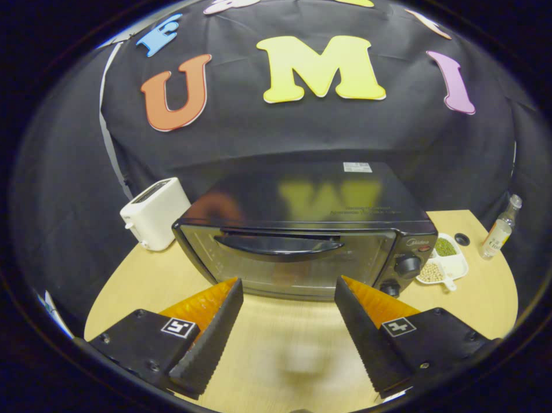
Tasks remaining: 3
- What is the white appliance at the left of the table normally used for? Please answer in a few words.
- Toasting slices of bread
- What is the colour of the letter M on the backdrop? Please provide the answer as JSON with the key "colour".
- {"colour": "yellow"}
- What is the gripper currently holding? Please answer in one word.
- Nothing
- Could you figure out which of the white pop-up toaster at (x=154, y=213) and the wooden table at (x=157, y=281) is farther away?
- the white pop-up toaster
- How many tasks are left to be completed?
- There are 3 tasks remaining.
